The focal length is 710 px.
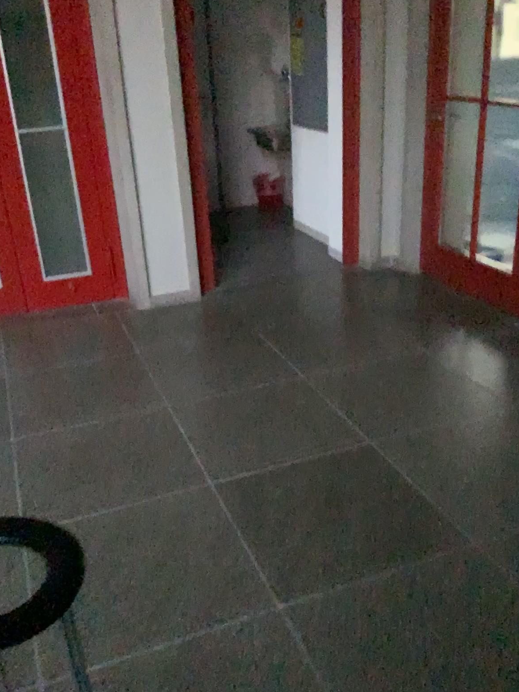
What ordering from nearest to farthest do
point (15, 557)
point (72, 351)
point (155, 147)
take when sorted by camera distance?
point (15, 557)
point (72, 351)
point (155, 147)

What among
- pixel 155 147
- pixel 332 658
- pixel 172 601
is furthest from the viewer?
pixel 155 147

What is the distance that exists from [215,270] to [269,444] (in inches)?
90.3

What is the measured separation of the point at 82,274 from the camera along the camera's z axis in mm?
4558

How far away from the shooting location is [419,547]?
7.38 feet

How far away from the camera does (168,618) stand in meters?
2.04

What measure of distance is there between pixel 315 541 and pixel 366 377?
48.2 inches

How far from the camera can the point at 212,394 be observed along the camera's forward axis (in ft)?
10.8

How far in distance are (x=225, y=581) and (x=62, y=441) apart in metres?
1.14

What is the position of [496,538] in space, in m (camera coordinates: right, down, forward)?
(0.76, 0.61, 2.27)

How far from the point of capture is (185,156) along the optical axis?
430cm

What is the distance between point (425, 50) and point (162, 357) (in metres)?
2.46

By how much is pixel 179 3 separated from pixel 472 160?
1.90 m

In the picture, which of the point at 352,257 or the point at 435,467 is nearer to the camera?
the point at 435,467

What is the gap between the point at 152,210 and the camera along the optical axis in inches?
167

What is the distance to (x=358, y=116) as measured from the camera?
4.75m

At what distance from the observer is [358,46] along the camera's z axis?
15.1 feet

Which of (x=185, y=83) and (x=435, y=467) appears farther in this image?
(x=185, y=83)

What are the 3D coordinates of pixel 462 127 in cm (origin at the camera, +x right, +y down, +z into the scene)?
(119, -128, 422)

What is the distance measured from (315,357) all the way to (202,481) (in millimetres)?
1174

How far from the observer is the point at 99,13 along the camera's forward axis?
154 inches

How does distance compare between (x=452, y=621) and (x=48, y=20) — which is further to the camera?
(x=48, y=20)

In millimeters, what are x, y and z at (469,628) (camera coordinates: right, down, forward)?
(575, 773, 1934)
